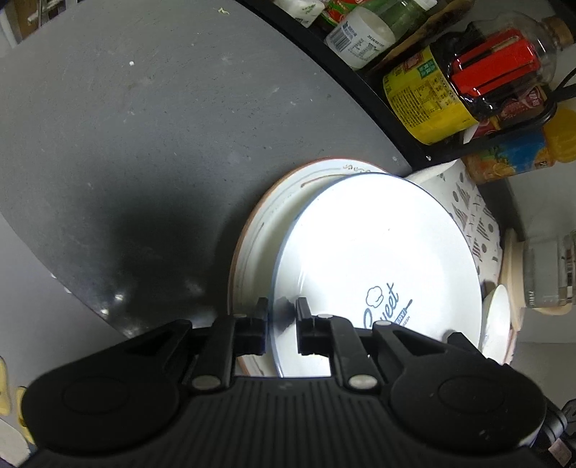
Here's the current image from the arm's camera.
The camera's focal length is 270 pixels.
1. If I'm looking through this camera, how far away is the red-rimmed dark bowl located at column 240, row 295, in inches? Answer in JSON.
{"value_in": null}
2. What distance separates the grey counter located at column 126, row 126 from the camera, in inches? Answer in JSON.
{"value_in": 6}
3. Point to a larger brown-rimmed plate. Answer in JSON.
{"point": [266, 216]}
